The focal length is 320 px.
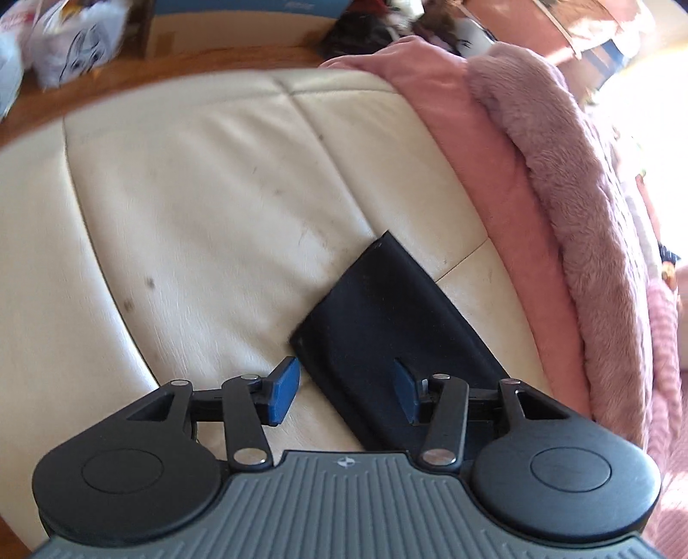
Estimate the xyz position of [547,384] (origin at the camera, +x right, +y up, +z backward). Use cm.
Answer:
(28.2, -13.5, -36.5)

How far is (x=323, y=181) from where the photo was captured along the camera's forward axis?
0.743ft

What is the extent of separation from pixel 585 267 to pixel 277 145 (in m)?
0.38

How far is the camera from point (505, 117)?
1.087 ft

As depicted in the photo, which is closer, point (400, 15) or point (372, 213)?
point (372, 213)

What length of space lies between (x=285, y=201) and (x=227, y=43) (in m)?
0.87

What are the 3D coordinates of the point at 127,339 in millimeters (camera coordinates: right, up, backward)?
(-109, -26, -133)

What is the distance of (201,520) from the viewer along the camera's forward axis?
0.04 metres

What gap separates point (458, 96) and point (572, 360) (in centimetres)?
40.5

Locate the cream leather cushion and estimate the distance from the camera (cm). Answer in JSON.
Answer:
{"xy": [194, 194], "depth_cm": 17.1}

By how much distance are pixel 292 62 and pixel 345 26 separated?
26.4 centimetres

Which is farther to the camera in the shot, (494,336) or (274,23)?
(274,23)

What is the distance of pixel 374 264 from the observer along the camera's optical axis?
0.22 meters

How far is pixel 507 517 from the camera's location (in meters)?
0.04

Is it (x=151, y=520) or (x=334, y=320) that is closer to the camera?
(x=151, y=520)

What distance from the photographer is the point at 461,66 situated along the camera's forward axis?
1.153 ft

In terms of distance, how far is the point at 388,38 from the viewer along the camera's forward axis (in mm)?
893

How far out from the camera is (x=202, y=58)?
0.66m
